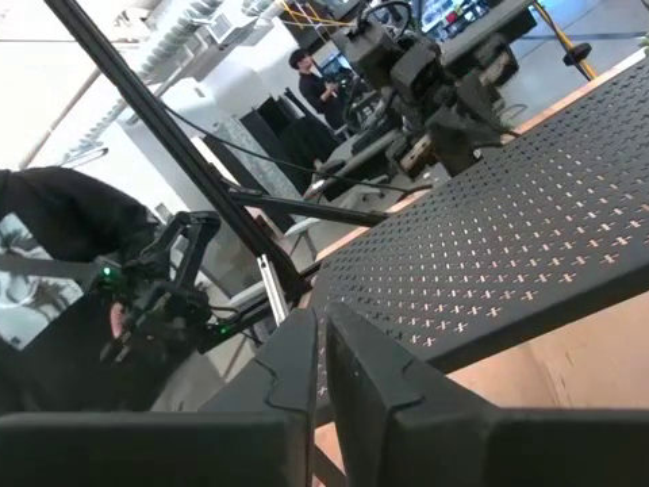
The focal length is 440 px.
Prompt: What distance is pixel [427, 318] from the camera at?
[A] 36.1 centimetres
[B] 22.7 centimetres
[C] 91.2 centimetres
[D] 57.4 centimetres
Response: B

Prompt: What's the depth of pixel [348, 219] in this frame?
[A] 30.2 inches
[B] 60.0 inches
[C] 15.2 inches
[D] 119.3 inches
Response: A

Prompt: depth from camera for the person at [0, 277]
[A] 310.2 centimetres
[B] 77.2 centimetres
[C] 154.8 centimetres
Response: B

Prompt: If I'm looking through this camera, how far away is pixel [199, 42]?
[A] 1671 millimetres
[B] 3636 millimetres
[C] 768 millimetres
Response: B

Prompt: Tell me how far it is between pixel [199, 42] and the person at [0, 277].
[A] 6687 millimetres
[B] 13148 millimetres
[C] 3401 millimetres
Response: C

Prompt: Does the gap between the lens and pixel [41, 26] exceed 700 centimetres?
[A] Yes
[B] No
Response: B

